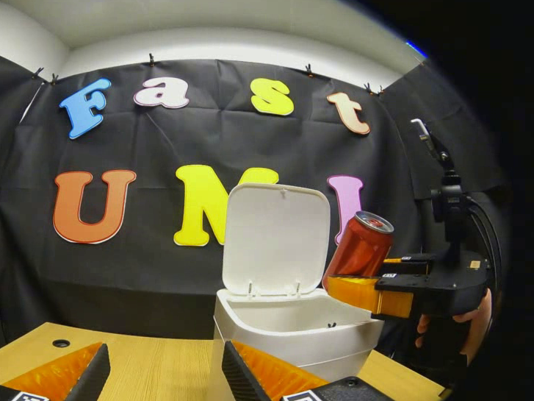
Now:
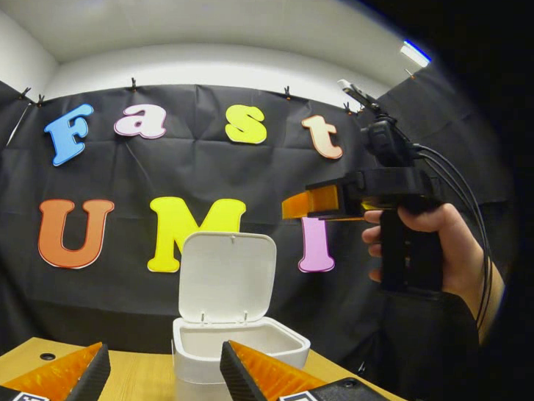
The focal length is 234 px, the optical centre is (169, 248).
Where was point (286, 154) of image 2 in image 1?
[315, 127]
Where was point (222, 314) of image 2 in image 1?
[271, 284]
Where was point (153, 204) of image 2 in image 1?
[180, 172]
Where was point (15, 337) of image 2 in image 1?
[27, 322]
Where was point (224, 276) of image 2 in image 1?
[274, 237]
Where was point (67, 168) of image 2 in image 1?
[85, 140]
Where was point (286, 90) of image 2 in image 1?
[307, 68]
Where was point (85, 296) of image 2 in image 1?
[105, 274]
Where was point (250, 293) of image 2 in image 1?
[302, 260]
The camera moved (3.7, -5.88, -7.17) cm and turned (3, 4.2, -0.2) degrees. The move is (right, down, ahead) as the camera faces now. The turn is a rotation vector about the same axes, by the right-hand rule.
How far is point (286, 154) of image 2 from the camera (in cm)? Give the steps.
Same point in image 1: (315, 127)
Lens distortion: too large to triangulate
Depth ≈ 81.4 cm
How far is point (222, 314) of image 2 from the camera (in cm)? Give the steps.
Same point in image 1: (271, 284)
Lens distortion: too large to triangulate
Depth ≈ 42.5 cm
